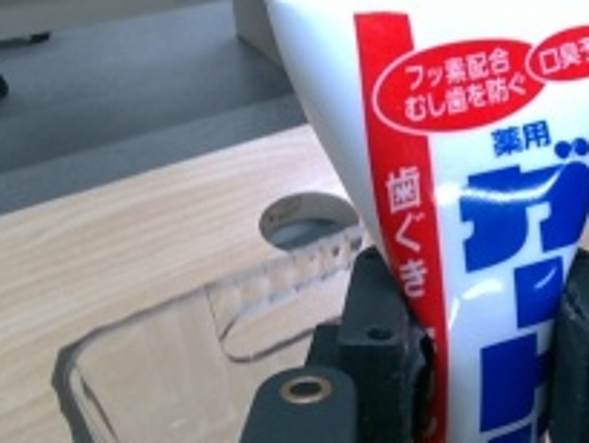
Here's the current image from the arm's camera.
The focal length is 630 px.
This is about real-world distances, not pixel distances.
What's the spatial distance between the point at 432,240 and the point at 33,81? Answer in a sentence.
They're about 185.3 centimetres apart.
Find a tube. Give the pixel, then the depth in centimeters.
489,128, 7.7 centimetres
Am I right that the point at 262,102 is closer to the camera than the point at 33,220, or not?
No
